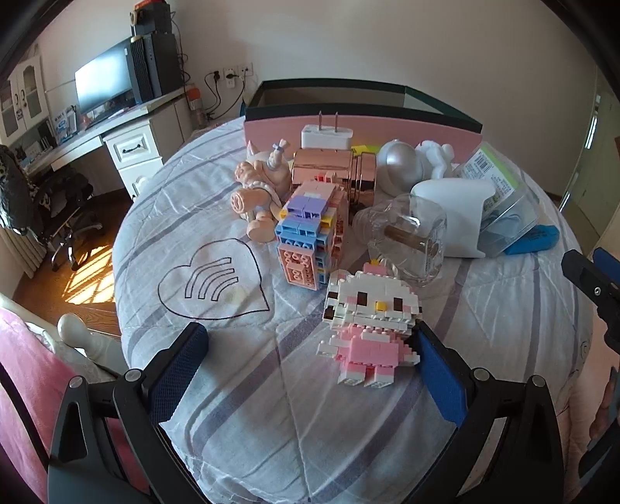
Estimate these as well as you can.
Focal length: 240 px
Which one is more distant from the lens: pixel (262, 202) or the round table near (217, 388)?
pixel (262, 202)
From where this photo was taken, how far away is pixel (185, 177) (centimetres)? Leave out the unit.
21.1
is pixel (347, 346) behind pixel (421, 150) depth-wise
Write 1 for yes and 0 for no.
0
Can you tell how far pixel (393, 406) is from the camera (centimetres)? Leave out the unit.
8.2
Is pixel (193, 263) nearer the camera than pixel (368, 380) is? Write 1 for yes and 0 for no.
0
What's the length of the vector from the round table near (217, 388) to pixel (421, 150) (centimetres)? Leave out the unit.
21.0
